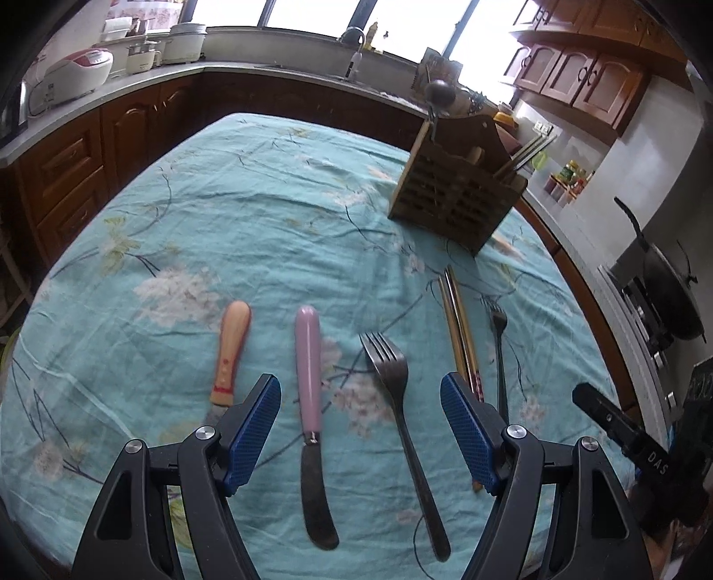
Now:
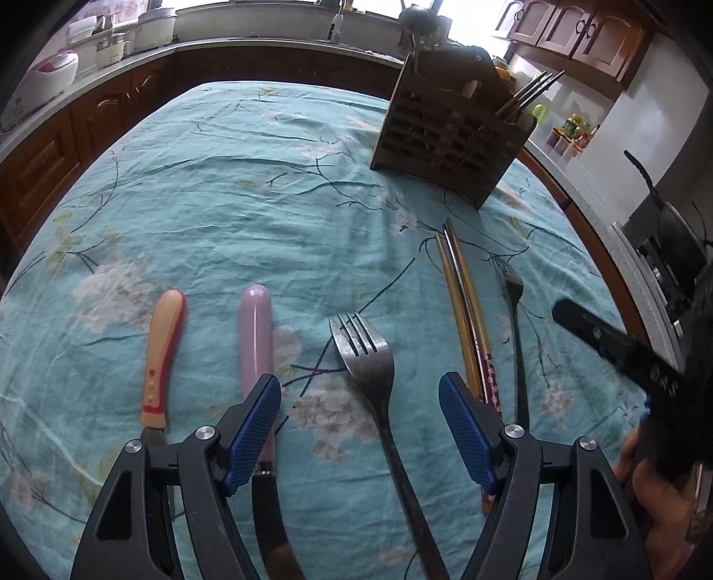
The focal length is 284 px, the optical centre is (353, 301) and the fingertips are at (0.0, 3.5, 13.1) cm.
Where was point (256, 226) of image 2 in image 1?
[302, 259]
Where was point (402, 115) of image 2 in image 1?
[418, 175]
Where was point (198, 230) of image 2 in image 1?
[254, 257]
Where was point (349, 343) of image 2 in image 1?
[376, 352]
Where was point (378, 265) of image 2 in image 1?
[395, 298]
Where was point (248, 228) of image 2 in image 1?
[295, 260]
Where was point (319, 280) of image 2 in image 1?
[352, 307]
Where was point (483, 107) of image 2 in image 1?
[484, 171]
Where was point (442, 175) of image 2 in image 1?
[446, 227]
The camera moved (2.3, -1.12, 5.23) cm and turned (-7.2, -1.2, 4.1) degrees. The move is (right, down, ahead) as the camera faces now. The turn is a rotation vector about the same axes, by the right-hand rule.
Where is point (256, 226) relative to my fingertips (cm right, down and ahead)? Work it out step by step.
Match in image 1: (302, 259)
Lens distortion: too large to triangulate
Depth by eye ≈ 17.7 cm
Right of the camera ≈ -6.4 cm
Down from the camera ≈ -5.0 cm
From the fingertips = (right, down, depth) - fingertips = (-6.4, -5.0, 17.7) - (0.0, 3.5, 13.1) = (-6.4, -8.5, 4.6) cm
Between the fingers? no
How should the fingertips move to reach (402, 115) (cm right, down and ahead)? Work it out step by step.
Match in image 1: (418, 175)
Lens distortion: too large to triangulate
Depth by eye ≈ 22.1 cm
Right of the camera ≈ 4.6 cm
Down from the camera ≈ -17.4 cm
From the fingertips = (right, down, depth) - fingertips = (4.6, -17.4, 22.1) - (0.0, 3.5, 13.1) = (4.6, -20.9, 9.0) cm
Between the fingers? no
